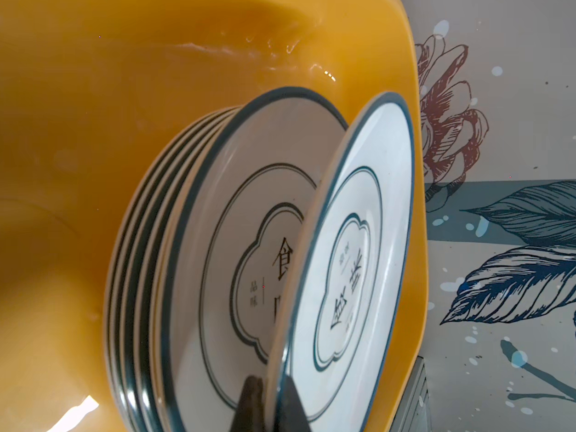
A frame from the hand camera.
Depth check: which is nearer the camera, the spot at x=362, y=74 or the spot at x=37, y=146?
the spot at x=37, y=146

Depth check: which is nearer the camera, the spot at x=69, y=222 or the spot at x=434, y=303?
the spot at x=69, y=222

Give me the range from the camera to the spot at x=54, y=415. Answer in inches.
4.3in

I need the actual distance from the spot at x=37, y=146 to the spot at x=22, y=402, not the on-screen one. Answer in inches.
3.3in

